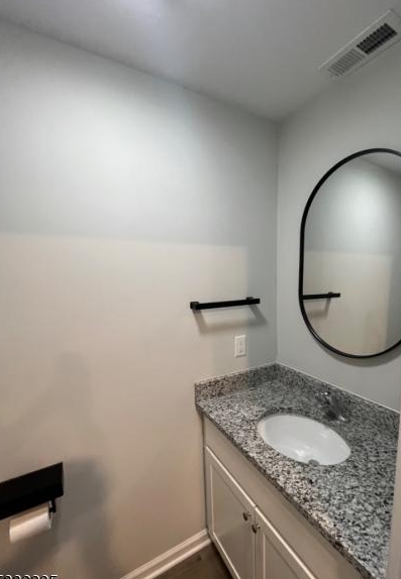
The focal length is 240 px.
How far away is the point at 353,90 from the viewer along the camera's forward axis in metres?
1.09

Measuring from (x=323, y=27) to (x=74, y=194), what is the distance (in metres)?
1.13

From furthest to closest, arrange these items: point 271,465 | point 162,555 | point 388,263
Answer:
point 162,555 > point 388,263 > point 271,465

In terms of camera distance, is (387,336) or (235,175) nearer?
(387,336)

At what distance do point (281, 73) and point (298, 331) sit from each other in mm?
1300

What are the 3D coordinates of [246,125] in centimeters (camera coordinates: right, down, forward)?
(26, -93, 136)

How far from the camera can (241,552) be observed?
109 centimetres

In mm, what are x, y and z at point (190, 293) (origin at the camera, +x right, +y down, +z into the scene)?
(-53, 18, 1245)

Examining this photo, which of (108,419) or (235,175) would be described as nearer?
(108,419)

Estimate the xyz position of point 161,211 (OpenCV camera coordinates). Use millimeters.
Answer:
(-189, -376, 1146)

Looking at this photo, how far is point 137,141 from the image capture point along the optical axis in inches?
42.6

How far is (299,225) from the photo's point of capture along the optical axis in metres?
1.39

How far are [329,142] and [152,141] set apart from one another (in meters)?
0.88

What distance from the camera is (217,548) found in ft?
4.34

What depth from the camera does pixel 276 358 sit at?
159 centimetres

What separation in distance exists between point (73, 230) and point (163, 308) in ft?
1.70

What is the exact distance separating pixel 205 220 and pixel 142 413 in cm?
102

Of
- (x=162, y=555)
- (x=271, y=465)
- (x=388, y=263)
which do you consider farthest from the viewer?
(x=162, y=555)

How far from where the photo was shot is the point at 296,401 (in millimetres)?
1313

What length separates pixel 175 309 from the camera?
1.21 metres

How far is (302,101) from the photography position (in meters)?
1.27

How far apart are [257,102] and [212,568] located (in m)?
2.53

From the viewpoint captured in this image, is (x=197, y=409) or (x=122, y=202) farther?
(x=197, y=409)
